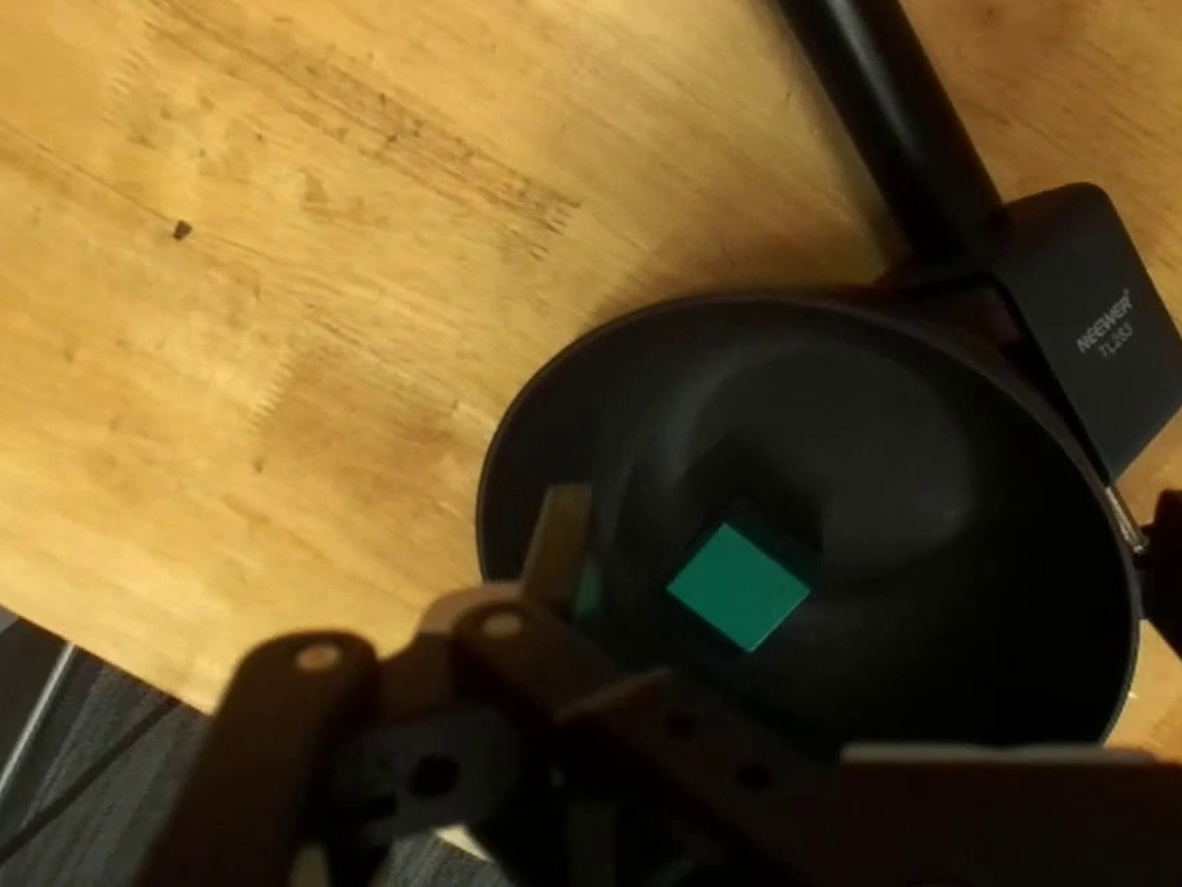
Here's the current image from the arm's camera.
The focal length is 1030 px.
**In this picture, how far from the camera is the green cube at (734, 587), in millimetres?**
It's roughly 298 mm from the lens.

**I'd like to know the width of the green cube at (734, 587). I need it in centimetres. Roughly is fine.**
Looks like 3 cm.

